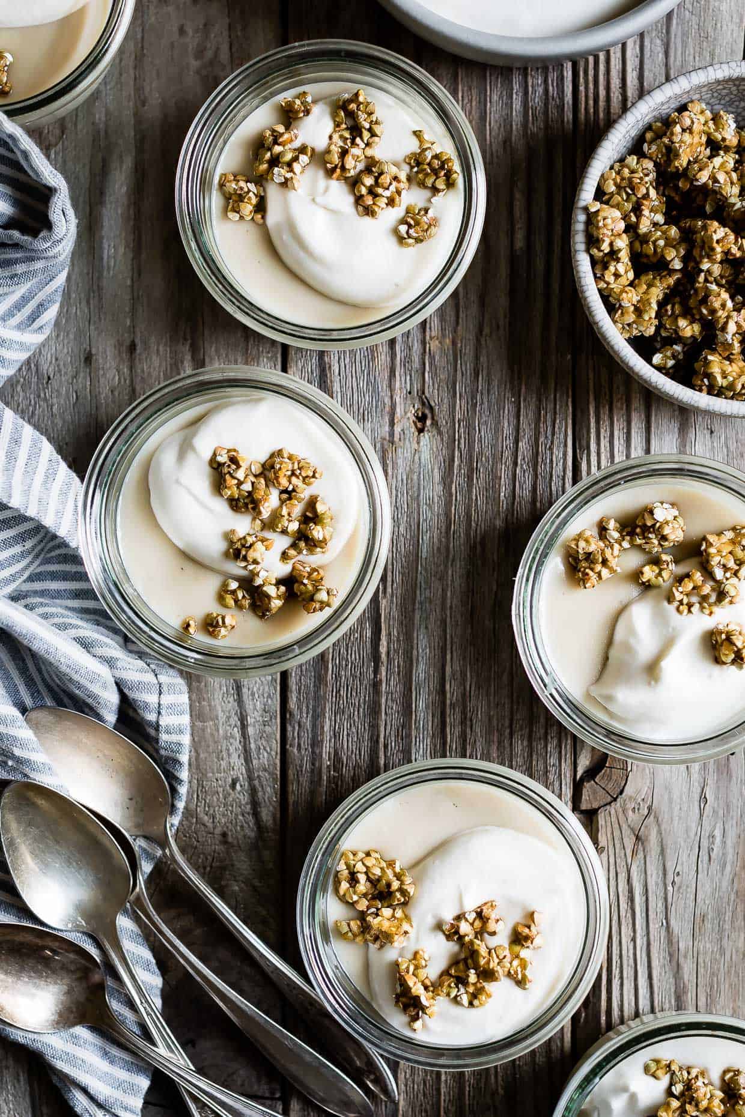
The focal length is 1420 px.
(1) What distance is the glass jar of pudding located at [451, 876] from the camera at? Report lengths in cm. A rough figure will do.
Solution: 42
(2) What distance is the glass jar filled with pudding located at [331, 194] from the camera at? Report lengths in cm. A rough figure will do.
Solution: 42
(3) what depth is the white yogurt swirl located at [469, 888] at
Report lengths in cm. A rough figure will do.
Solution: 42
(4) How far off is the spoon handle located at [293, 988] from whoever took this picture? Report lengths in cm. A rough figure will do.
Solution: 43
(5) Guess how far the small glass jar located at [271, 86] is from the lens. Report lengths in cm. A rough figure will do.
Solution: 43
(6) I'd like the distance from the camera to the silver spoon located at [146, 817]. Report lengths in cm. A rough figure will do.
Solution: 43
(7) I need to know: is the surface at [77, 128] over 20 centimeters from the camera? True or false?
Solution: true
